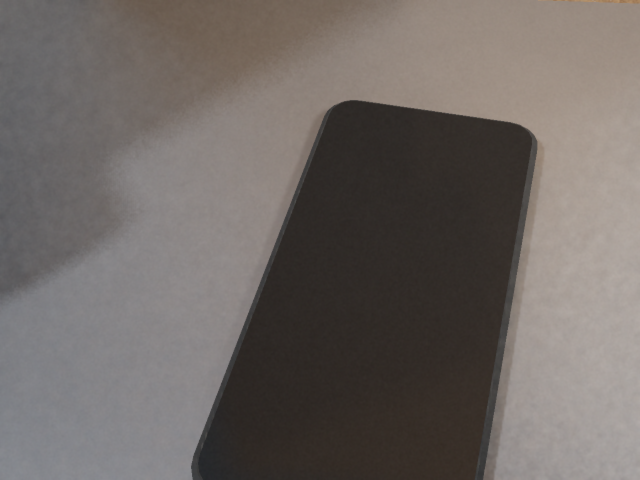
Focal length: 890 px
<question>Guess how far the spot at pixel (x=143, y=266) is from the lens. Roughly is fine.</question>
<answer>about 0.27 m</answer>
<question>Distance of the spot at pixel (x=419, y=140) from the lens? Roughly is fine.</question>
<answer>about 0.29 m</answer>
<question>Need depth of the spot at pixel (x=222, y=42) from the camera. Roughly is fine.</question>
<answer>about 0.34 m</answer>
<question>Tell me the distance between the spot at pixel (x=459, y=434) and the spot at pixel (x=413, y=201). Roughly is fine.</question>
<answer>about 0.08 m</answer>
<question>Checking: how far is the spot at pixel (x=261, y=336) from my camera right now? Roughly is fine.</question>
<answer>about 0.24 m</answer>
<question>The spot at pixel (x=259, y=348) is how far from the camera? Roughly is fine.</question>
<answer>about 0.24 m</answer>
